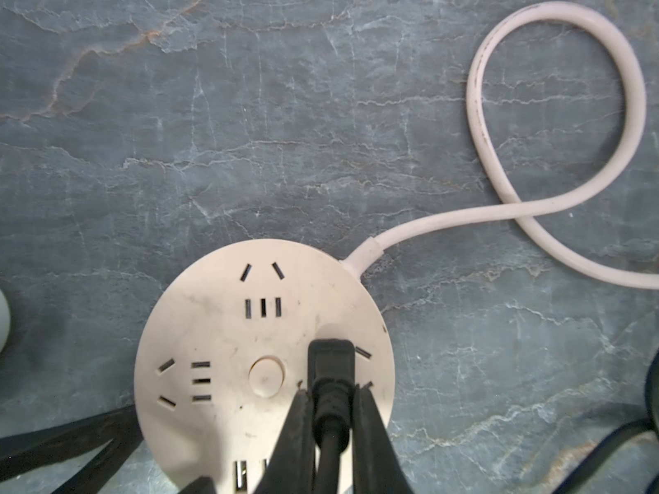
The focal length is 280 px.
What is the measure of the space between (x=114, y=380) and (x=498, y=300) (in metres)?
0.204

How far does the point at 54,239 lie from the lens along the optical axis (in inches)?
5.75

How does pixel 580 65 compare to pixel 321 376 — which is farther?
pixel 580 65

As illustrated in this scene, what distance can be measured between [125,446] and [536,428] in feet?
0.667

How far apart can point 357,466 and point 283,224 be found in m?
0.106

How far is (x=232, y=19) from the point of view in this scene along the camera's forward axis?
152 millimetres

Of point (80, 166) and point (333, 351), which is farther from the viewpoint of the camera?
point (80, 166)

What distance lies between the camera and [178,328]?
116 mm

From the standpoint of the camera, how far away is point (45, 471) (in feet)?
0.462

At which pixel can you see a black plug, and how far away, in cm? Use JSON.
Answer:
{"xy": [330, 358], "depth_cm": 10.4}

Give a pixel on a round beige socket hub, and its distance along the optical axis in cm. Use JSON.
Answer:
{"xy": [211, 342], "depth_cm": 11.6}

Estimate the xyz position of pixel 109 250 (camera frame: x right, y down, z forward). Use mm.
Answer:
(-115, 2, 146)

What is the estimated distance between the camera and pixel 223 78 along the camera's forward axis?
15.1cm

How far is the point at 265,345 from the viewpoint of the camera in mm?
116

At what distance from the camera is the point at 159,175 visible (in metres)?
0.148

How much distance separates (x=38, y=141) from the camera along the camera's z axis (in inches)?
5.84

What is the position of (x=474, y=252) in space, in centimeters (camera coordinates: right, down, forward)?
(7.8, 0.3, 14.7)

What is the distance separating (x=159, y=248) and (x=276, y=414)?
0.098 m

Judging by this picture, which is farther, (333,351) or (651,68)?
(651,68)
